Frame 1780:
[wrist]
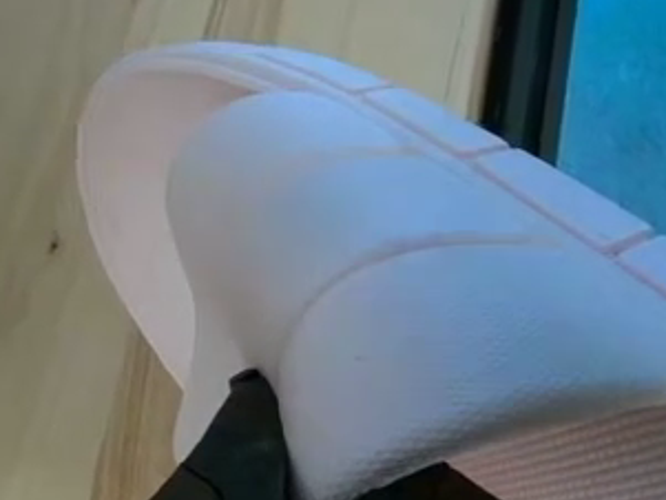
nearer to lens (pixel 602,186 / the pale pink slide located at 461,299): pale pink slide located at 461,299
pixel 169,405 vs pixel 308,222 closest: pixel 308,222
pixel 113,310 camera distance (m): 0.21
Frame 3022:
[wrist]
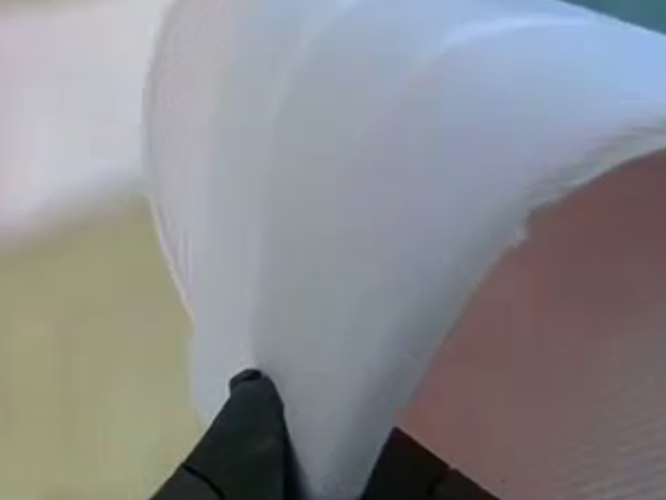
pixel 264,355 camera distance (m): 0.10
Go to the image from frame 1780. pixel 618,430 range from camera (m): 0.11
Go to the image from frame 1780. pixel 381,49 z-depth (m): 0.26
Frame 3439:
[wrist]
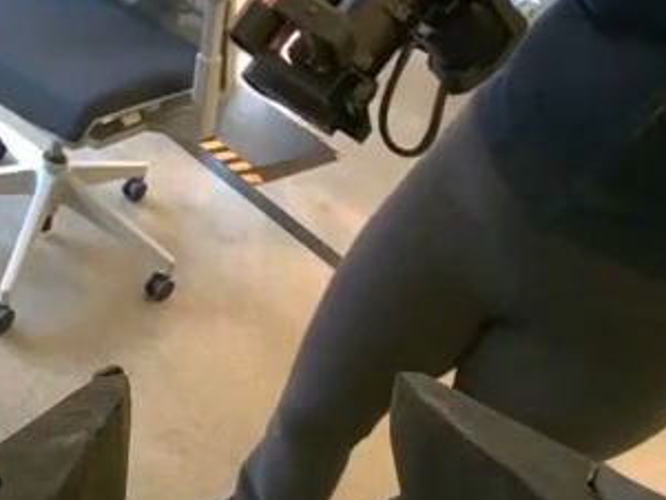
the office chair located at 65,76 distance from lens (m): 1.15
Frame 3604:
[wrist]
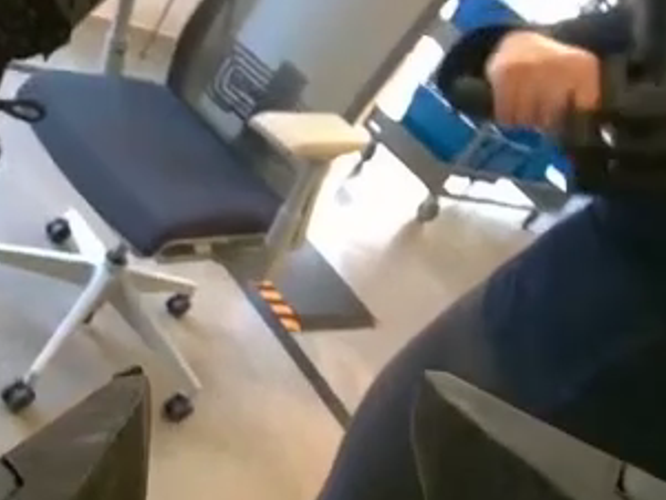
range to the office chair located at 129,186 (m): 1.21
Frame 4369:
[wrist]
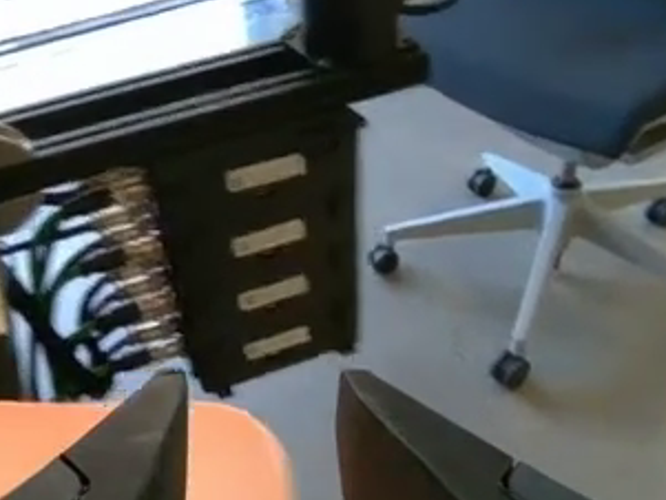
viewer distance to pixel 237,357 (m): 0.46
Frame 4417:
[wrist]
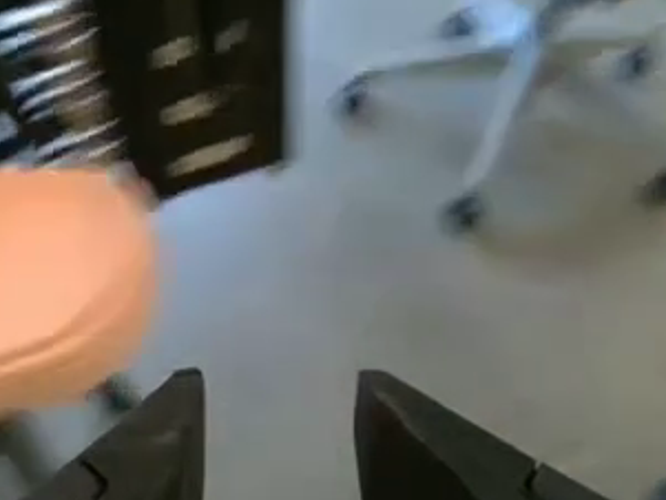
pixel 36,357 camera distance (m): 0.18
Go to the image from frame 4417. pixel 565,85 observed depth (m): 1.47
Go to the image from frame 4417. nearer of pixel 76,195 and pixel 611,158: pixel 76,195
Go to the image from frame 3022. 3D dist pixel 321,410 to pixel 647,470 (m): 0.08
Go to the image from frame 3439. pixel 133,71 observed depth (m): 1.24
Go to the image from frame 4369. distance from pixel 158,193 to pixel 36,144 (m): 0.07
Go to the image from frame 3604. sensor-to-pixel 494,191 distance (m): 3.93
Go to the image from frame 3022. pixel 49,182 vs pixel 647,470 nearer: pixel 647,470
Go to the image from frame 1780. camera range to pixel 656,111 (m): 1.24
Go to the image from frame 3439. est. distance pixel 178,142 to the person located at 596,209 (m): 1.72
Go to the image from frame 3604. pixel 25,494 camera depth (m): 0.06
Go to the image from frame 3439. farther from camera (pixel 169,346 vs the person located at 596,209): pixel 169,346
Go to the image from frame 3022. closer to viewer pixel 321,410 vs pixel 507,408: pixel 321,410
